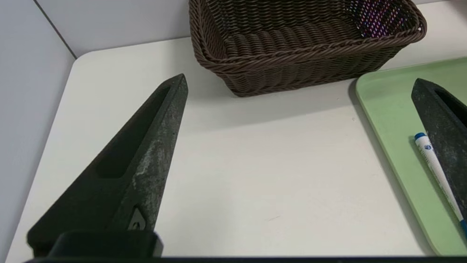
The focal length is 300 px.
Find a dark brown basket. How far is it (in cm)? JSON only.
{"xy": [301, 25], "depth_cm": 53.1}
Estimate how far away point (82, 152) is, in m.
0.391
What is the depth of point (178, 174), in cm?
36.7
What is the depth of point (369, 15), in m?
0.491
